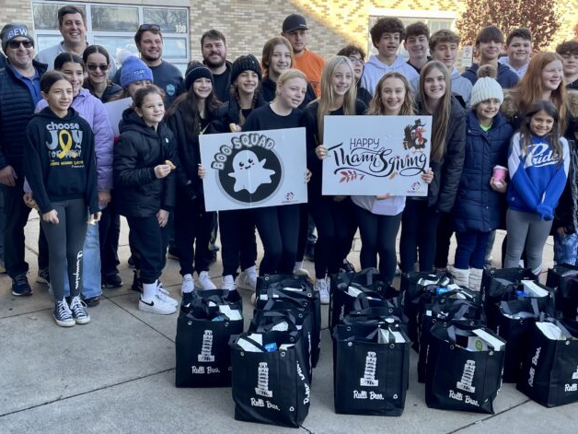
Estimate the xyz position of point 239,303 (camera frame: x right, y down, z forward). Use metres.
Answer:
(-0.29, 0.51, 3.95)

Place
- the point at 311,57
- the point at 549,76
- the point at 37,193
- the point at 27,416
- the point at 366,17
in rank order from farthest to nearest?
1. the point at 366,17
2. the point at 311,57
3. the point at 549,76
4. the point at 37,193
5. the point at 27,416

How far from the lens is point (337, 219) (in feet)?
16.7

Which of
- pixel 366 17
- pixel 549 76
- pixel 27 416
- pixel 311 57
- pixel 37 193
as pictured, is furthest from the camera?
pixel 366 17

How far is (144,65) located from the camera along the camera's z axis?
499 centimetres

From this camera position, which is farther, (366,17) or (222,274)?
(366,17)

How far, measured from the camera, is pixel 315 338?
13.2ft

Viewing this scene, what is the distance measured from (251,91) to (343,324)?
207 cm

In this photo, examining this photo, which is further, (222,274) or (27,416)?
(222,274)

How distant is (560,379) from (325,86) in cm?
244

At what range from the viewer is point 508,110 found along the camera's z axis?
5272 mm

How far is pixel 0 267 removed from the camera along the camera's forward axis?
566 cm

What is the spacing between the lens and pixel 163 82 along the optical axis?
18.6 feet

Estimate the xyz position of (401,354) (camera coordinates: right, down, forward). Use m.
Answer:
(0.57, 0.70, 3.39)

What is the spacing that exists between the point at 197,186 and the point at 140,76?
0.91m

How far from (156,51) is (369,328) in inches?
131

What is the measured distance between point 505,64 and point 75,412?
526cm

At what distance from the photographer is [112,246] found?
545cm

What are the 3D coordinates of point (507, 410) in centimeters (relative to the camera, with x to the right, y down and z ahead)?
(117, 103, 357)

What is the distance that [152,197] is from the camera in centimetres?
468

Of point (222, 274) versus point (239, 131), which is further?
point (222, 274)

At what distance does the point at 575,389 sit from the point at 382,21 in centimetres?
363

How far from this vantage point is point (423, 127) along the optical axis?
475cm
